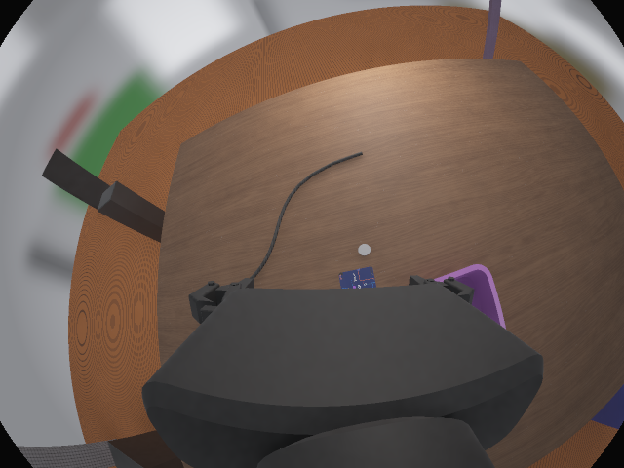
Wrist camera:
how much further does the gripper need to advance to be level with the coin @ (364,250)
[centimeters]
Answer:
Roughly 21.1 centimeters.
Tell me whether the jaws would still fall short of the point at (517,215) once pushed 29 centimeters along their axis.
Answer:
No.
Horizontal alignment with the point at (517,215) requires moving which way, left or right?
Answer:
For the point at (517,215), it's right.
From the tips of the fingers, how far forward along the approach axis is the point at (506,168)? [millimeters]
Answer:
Approximately 206 millimeters.
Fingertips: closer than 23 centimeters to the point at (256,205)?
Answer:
No.
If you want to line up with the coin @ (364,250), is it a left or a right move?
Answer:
Looks like right.
